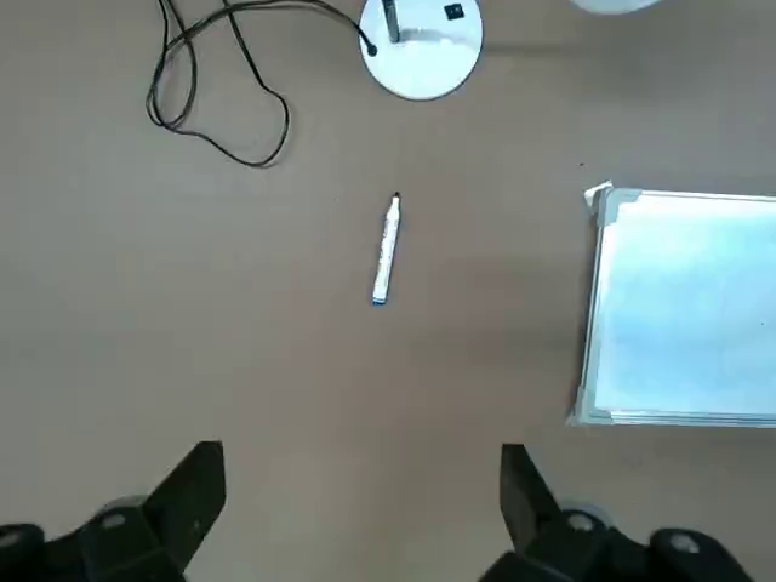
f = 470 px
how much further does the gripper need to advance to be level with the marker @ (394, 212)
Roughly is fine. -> Still 0.42 meters.
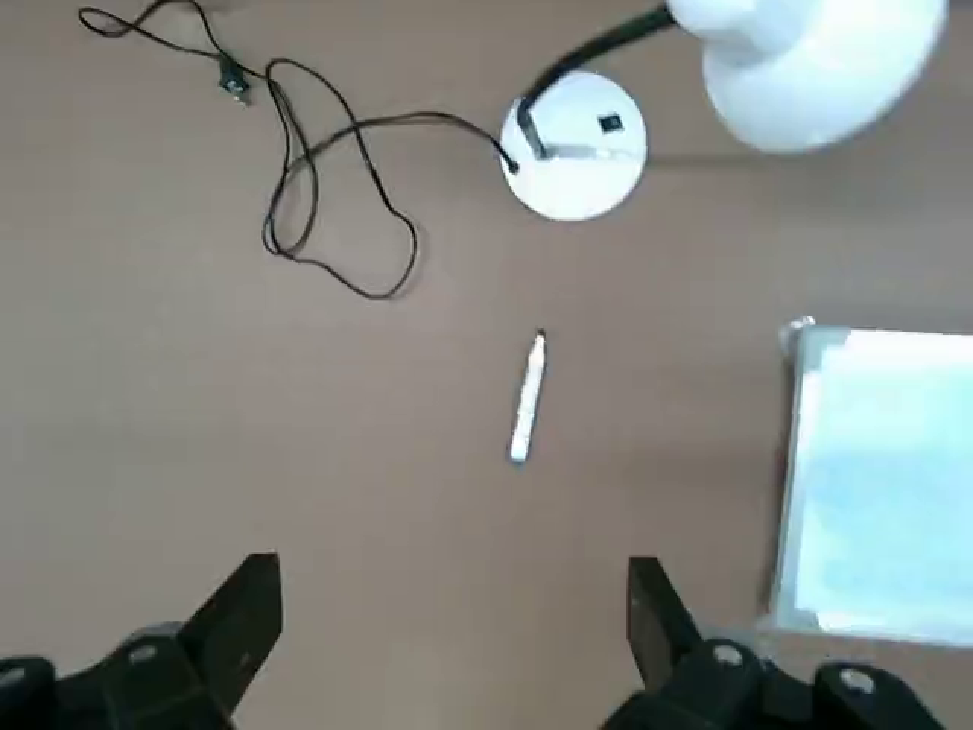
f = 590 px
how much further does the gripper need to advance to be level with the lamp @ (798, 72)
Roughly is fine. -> Still 0.16 meters.
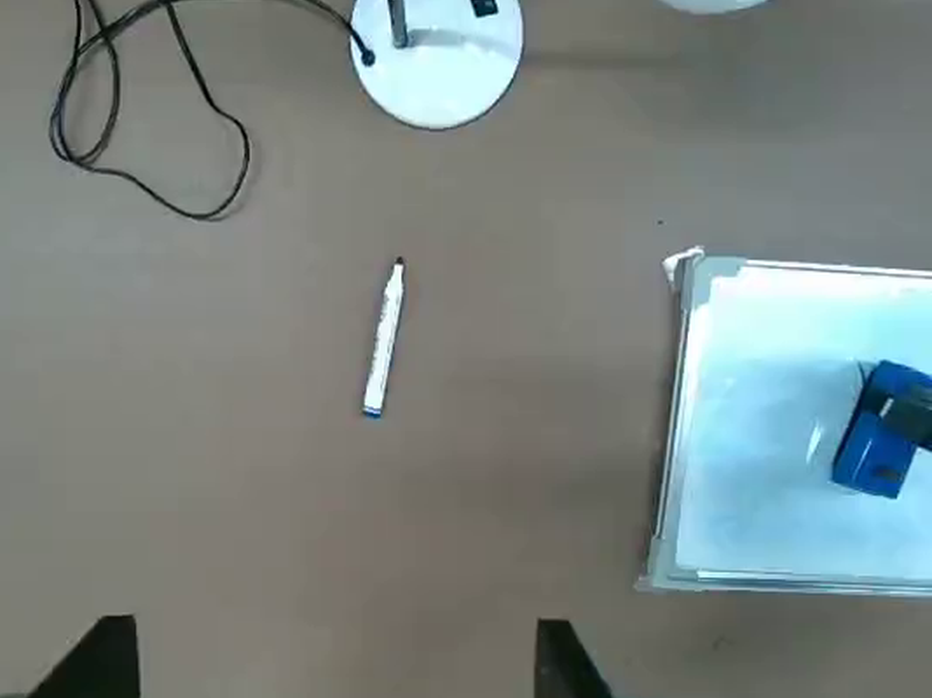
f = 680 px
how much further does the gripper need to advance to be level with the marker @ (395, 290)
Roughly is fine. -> Still 0.43 meters.
